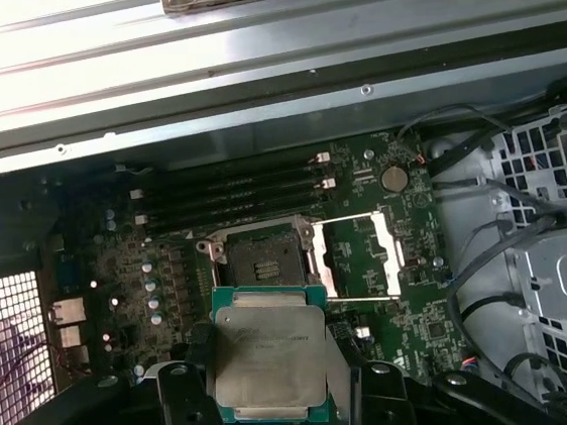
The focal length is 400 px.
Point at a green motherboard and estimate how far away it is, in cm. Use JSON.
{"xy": [339, 213], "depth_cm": 32.0}
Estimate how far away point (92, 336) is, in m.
0.308
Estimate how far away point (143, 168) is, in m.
0.306
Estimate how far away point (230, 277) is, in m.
0.315
